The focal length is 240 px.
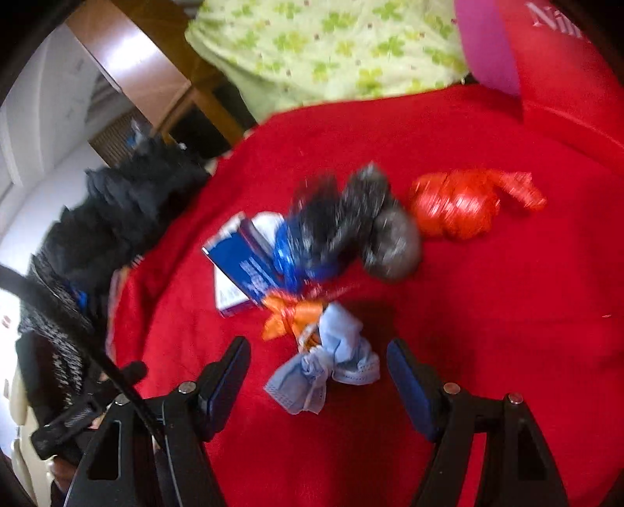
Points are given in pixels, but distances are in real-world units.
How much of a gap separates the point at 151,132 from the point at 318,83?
0.864 meters

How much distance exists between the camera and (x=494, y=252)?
150 mm

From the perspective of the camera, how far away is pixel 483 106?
260mm

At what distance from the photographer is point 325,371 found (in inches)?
5.65

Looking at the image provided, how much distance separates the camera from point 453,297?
15.2 cm

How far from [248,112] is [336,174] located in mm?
913

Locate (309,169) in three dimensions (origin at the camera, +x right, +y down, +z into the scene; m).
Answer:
(-0.013, -0.198, 0.421)

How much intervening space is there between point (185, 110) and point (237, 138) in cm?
29.3

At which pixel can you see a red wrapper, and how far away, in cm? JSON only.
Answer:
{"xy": [460, 205], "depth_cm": 14.3}

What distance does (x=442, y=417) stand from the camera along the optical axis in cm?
6.2

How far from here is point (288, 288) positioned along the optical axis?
0.214m

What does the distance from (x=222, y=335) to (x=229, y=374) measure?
8.23 inches

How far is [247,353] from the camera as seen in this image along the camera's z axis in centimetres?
10.7

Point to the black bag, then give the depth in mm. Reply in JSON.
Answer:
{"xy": [371, 226], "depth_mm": 155}

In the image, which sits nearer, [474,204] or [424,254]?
[474,204]

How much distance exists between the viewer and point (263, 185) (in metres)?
0.506

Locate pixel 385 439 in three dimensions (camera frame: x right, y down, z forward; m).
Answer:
(0.044, 0.104, 0.121)

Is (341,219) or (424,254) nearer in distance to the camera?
(341,219)

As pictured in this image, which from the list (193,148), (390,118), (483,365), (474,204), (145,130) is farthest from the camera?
(145,130)

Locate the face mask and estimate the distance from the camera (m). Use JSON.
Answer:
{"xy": [328, 367], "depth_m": 0.145}
